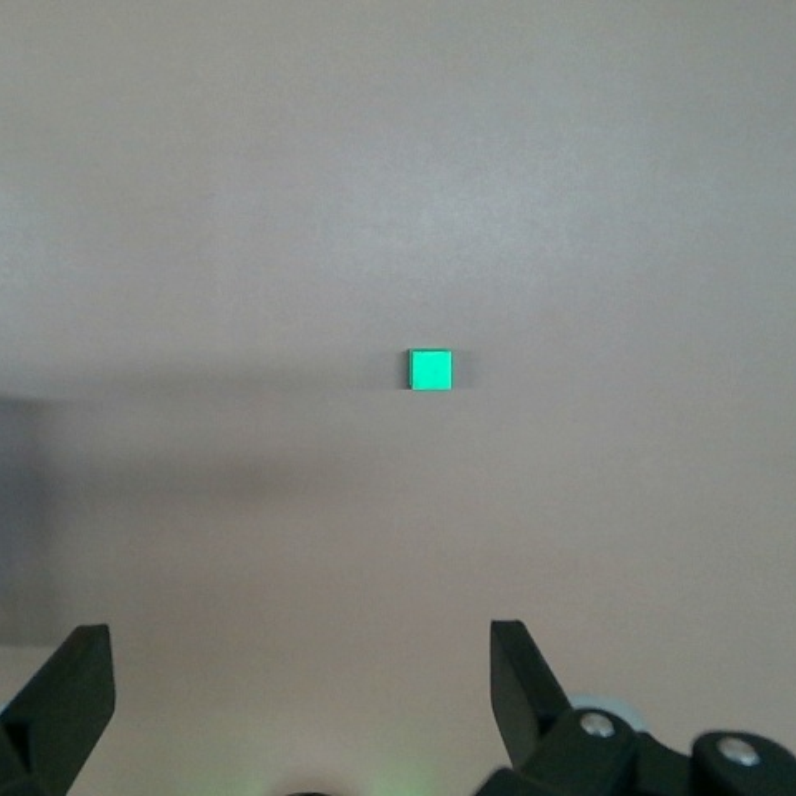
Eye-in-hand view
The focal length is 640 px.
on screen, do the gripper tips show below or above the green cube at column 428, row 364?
The gripper tips appear below the green cube at column 428, row 364 in the photo.
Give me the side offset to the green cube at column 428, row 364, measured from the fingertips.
Compared with the fingertips, the green cube at column 428, row 364 sits off to the side by 8.9 cm right.
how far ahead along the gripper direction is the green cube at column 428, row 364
Along the gripper's pointing direction, the green cube at column 428, row 364 lies ahead of the fingertips by 42.2 cm.
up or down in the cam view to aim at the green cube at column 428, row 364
To face the green cube at column 428, row 364 head-on, the arm should shift in its camera frame up.
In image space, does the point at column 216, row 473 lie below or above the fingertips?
In the shot, the point at column 216, row 473 is above the fingertips.
